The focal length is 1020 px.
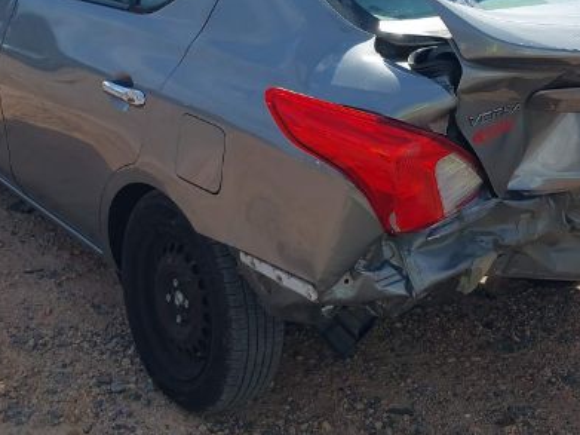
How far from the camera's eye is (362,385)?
11.2 ft

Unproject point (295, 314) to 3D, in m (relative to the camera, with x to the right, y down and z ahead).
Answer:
(0.02, 0.26, 2.75)

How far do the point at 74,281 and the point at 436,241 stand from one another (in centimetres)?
201

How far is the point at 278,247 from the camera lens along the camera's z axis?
2.66m

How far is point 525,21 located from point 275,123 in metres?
0.68

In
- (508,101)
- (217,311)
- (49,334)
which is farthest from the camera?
(49,334)

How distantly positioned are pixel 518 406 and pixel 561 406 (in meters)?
0.14

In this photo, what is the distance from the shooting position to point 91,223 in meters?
3.54

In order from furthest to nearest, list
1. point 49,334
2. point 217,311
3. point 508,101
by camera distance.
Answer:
point 49,334, point 217,311, point 508,101

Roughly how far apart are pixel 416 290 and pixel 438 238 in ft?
0.46

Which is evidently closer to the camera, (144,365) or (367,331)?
(367,331)

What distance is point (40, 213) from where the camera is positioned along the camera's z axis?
157 inches

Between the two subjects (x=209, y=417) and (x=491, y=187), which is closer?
(x=491, y=187)

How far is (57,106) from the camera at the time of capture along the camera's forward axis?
11.5 feet

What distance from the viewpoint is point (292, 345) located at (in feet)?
11.9

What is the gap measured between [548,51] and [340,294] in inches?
31.5

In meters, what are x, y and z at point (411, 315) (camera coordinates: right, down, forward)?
(0.45, 0.36, 3.78)

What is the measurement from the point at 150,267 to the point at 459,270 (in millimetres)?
1125

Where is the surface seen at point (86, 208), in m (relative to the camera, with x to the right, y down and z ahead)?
(-0.69, -0.03, 3.53)

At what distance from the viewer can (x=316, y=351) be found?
358 cm

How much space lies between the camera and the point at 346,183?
246 centimetres

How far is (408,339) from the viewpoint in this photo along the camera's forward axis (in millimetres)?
3686
